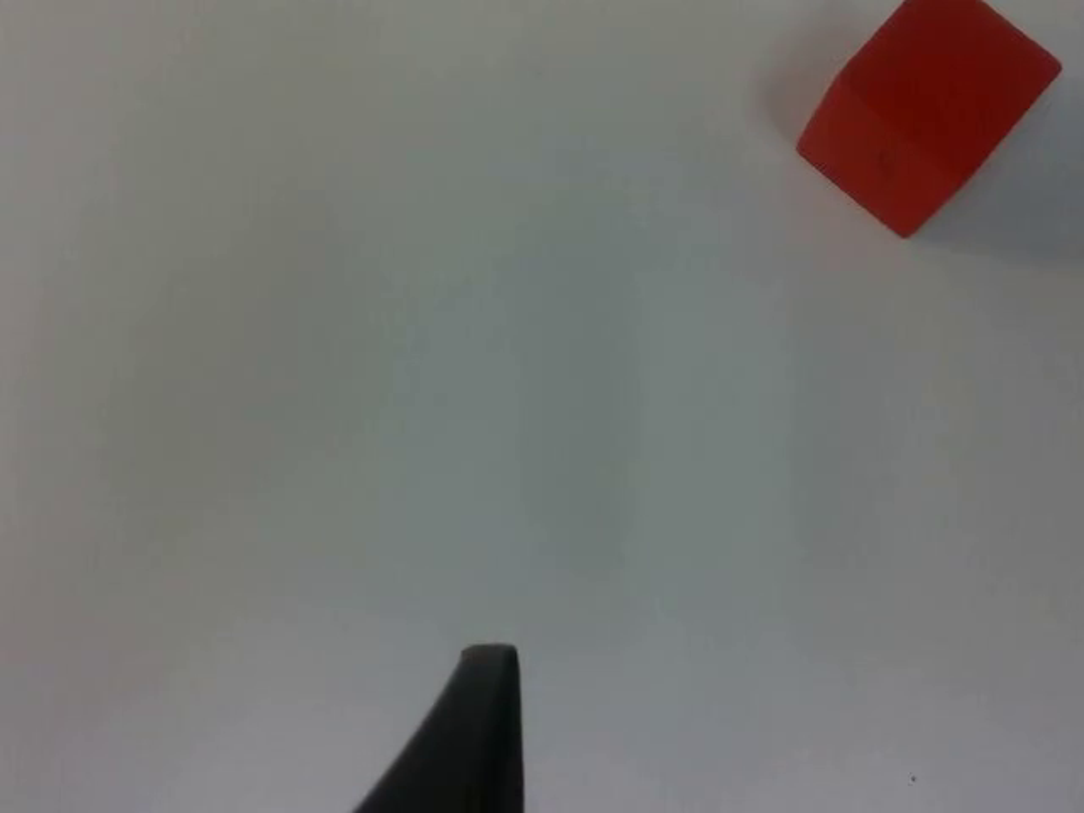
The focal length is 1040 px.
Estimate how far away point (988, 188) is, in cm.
34.8
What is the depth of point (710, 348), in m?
0.34
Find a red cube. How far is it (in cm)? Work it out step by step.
Location: (923, 102)
Edge pixels: (861, 49), (986, 156)
Span in pixels = √((986 − 861)² + (156 − 49)²) = 165 px
Physical span ≈ 4.6 cm
Depth = focal length × physical span / span in pixels = 1040 × 4.6 / 165 = 29.0 cm
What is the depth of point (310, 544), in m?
0.32
